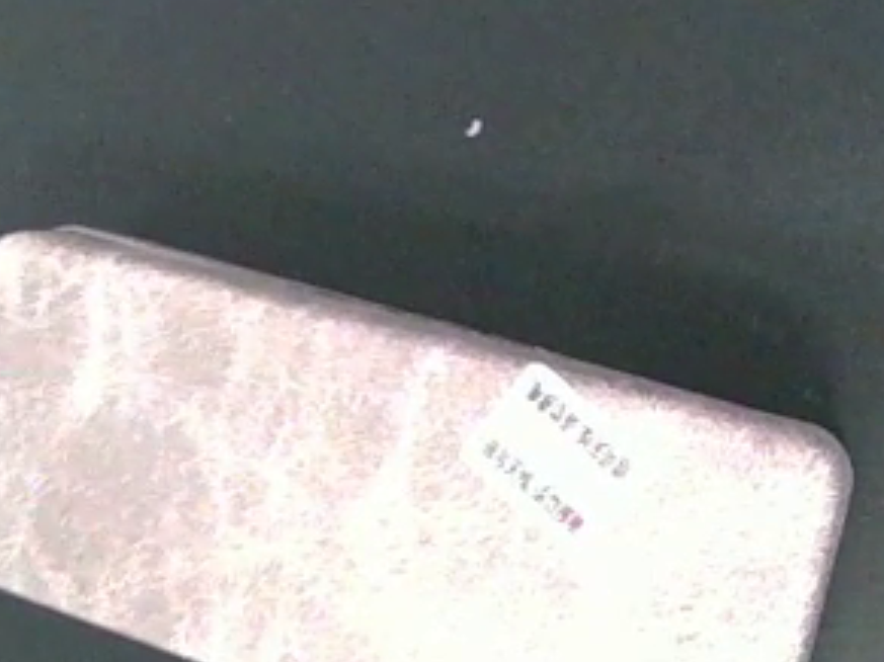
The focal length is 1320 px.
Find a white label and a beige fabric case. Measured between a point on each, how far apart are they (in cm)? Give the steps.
White label: at (548, 457), depth ≈ 20.7 cm
Beige fabric case: at (484, 542), depth ≈ 21.1 cm
Difference across the image ≈ 1.7 cm
Depth difference = 21.1 − 20.7 = 0.4 cm
Total distance = √(difference across the image² + depth difference²) = √(1.7² + 0.4²) = 1.7 cm
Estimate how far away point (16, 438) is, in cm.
23.9
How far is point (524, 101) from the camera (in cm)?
24.3
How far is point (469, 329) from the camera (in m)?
0.227
